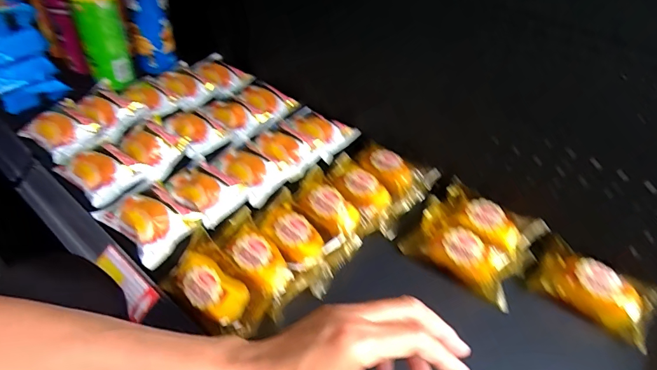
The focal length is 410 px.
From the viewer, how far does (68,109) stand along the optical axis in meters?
0.56

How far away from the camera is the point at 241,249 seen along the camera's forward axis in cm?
41.5

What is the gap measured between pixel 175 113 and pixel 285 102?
0.540 feet

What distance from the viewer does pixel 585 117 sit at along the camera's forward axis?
16.25 inches

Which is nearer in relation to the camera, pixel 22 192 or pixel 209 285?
pixel 209 285

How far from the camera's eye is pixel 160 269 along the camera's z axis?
421mm

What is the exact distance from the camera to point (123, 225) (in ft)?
1.44

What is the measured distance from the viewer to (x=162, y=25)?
0.67 meters

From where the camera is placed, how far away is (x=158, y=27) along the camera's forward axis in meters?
0.68

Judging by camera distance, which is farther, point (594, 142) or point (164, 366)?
point (594, 142)

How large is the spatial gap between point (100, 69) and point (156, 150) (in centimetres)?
21.4

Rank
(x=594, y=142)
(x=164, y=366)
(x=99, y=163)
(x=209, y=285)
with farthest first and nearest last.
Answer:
(x=99, y=163) > (x=594, y=142) > (x=209, y=285) > (x=164, y=366)

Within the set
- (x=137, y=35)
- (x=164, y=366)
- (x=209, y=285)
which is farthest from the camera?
(x=137, y=35)

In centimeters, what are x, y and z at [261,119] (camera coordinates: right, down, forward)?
(-10.0, -9.7, 61.2)

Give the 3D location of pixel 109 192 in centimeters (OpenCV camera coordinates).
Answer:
(-25.5, 0.9, 48.2)

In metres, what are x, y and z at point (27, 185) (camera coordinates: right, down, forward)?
(-0.382, 0.000, 0.525)

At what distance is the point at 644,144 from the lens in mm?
391

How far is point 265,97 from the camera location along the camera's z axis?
25.26 inches

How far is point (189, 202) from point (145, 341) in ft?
0.69

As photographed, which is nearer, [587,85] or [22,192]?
[587,85]

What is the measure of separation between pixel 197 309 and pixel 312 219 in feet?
0.49

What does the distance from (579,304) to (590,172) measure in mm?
136

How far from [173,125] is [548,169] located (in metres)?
0.47
